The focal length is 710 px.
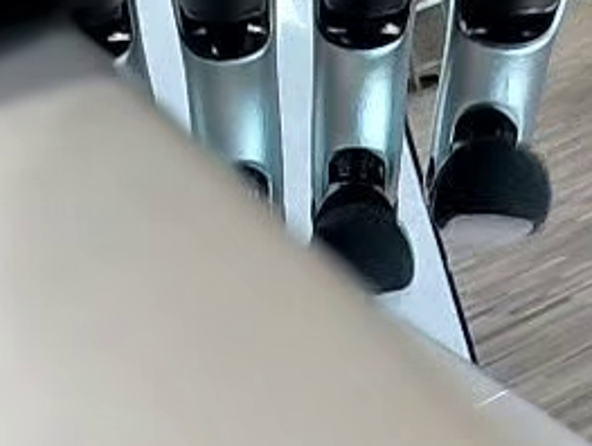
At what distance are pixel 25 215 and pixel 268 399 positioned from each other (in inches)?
0.91

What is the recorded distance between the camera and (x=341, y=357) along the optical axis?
4.8 centimetres

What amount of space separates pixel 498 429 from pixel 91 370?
0.029 meters

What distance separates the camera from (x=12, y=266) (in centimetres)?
5.2

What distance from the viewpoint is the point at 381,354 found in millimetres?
49

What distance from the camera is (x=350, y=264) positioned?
100 millimetres

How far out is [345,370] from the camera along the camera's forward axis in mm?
47

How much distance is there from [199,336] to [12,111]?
0.077 ft

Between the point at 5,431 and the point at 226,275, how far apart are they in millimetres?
19

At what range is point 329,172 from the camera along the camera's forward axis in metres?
0.138

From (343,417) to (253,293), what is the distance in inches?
0.43

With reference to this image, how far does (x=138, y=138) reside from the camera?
5.6 cm

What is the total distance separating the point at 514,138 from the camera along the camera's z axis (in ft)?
0.429

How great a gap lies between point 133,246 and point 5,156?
0.013 m

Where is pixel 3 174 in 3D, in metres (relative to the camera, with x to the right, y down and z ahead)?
(-0.022, -0.003, 0.055)

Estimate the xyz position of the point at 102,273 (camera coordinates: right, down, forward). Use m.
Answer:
(-0.014, 0.004, 0.051)

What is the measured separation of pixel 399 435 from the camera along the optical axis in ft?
0.148

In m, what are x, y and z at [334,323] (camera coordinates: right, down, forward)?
(0.003, 0.007, 0.049)
